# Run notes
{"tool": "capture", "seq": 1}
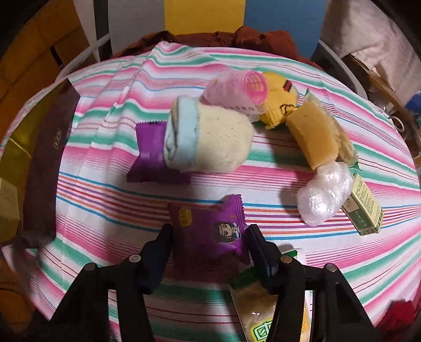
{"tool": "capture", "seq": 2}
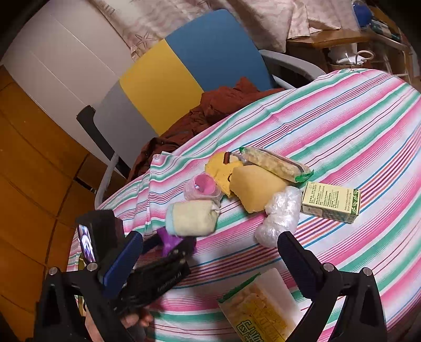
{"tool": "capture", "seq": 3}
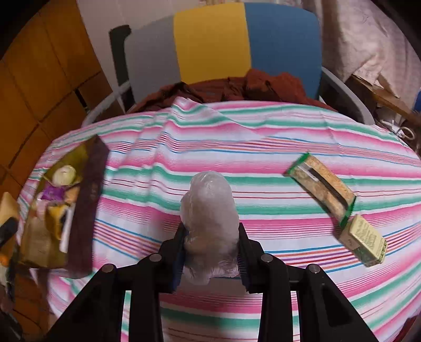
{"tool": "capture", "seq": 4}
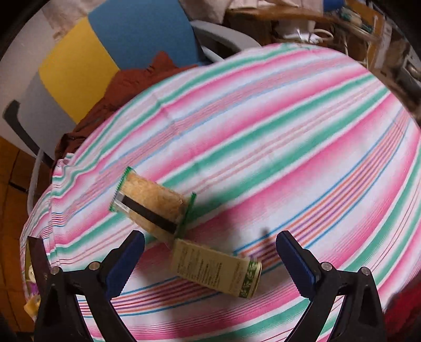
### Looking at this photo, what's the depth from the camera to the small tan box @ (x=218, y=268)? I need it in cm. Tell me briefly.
11.0 cm, roughly.

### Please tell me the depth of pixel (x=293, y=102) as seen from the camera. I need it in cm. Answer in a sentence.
Pixel (x=293, y=102) sits about 17.3 cm away.

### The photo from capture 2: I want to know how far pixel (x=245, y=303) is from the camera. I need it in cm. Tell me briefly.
About 12.7 cm from the camera.

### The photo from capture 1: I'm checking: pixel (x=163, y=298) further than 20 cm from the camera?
no

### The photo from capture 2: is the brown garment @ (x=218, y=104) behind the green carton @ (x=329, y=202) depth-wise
yes

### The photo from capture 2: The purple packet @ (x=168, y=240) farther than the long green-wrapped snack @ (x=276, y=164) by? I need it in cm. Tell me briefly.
About 4.2 cm.

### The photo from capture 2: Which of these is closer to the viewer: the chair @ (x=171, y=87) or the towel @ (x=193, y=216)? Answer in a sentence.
Pretty sure it's the towel.

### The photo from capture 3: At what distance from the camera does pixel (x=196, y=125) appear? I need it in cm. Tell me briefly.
About 30.2 cm from the camera.

